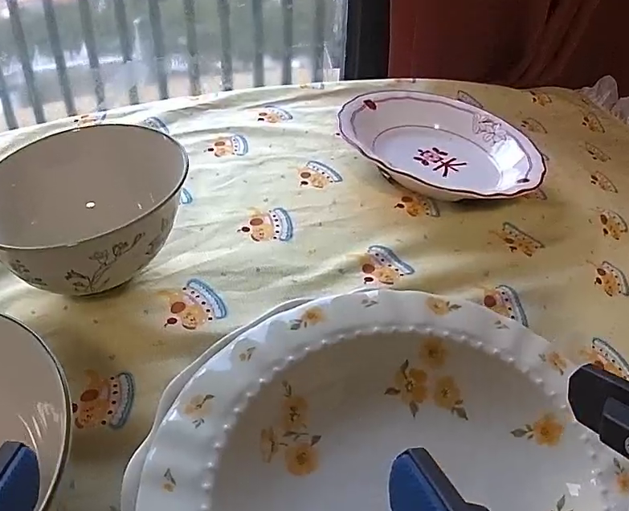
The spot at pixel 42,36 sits 52 cm from the camera.
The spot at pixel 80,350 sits 23 cm from the camera.
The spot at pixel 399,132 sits 42 cm from the camera.
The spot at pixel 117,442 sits 19 cm from the camera.
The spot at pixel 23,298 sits 25 cm from the camera.
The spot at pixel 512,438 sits 19 cm from the camera.
